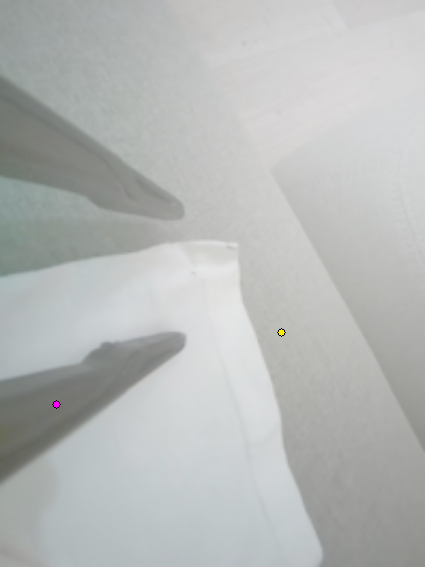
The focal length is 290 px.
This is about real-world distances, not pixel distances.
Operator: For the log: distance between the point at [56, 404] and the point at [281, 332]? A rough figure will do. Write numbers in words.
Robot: Nine centimetres
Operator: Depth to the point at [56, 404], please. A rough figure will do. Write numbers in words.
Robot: Six centimetres
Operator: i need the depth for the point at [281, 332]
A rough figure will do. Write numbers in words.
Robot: Thirteen centimetres
